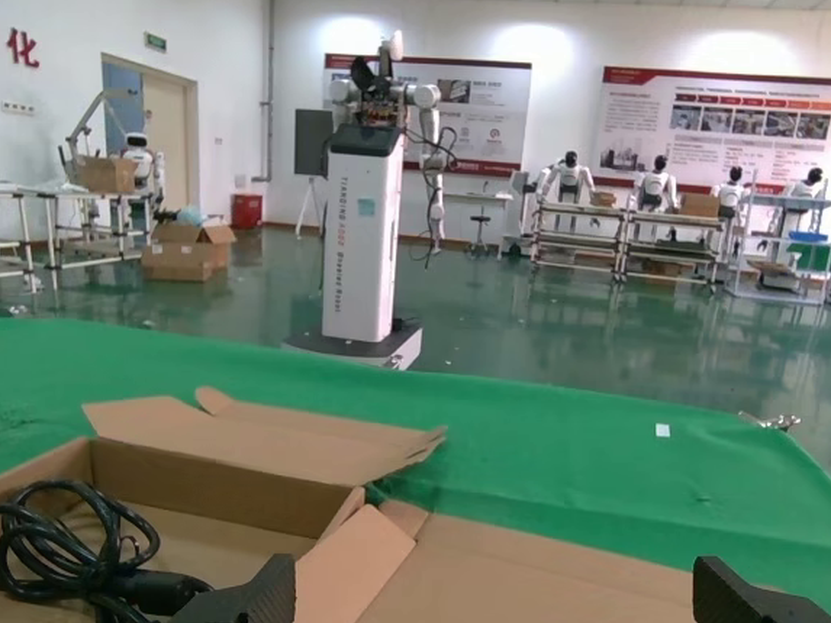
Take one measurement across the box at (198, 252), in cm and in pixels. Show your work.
Actual size ≈ 69.7 cm
Opposite edges: (144, 251), (228, 254)
Apparent size = √((228 − 144)² + (254 − 251)²) = 84 px
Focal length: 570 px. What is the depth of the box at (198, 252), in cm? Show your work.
Depth = focal length × actual size / apparent size = 570 × 69.7 / 84 = 473.0 cm
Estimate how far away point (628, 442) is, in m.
0.665
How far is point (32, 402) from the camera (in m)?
0.646
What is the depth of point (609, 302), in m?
5.059
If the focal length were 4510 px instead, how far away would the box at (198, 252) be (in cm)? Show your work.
Depth = focal length × actual size / apparent size = 4510 × 69.7 / 84 = 3742.2 cm
